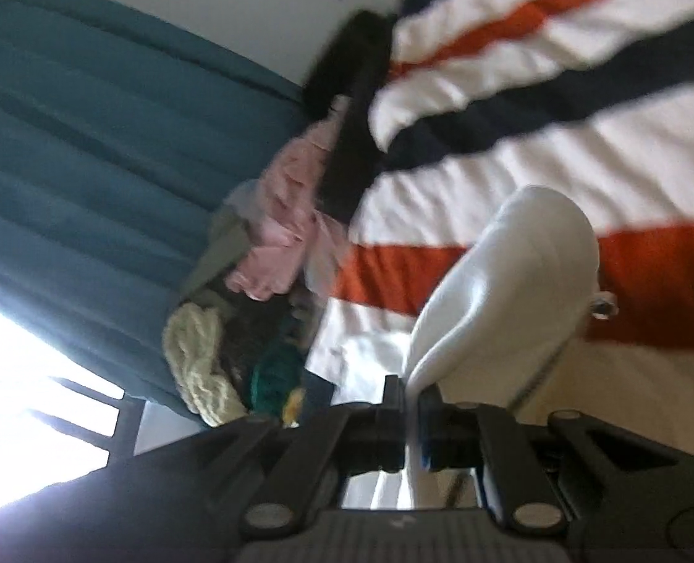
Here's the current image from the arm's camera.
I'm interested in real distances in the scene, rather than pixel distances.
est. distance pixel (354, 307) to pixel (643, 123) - 16.5 in
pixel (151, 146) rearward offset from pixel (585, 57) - 51.1 in
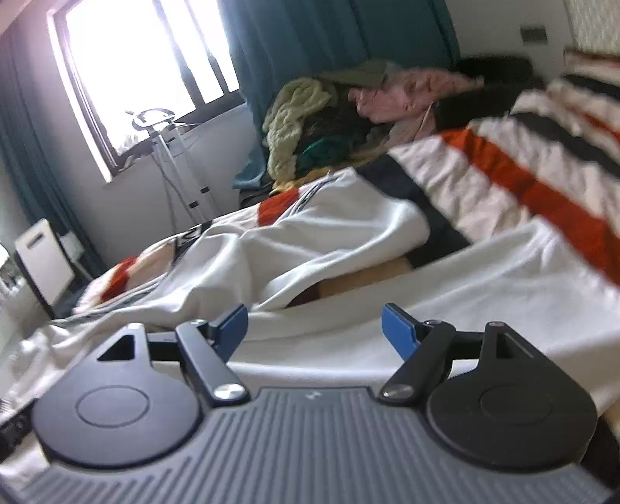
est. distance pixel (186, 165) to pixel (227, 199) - 12.9 in
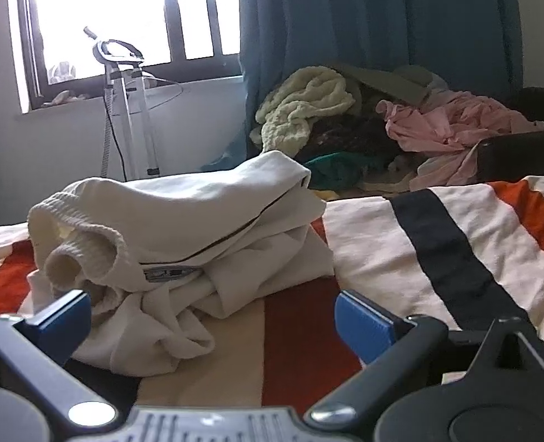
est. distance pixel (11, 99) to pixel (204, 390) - 76.3 in
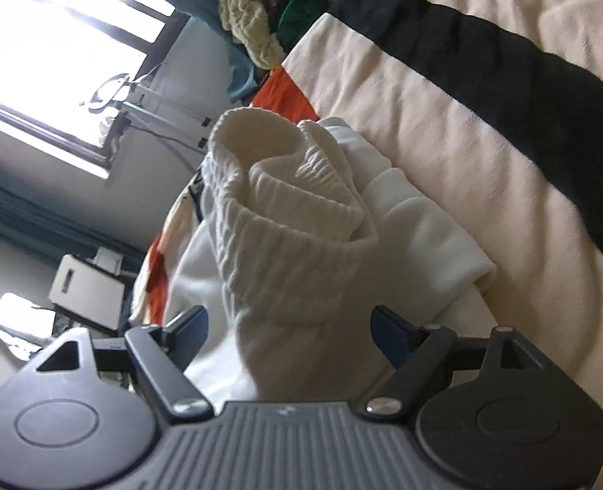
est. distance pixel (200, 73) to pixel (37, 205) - 55.0 in
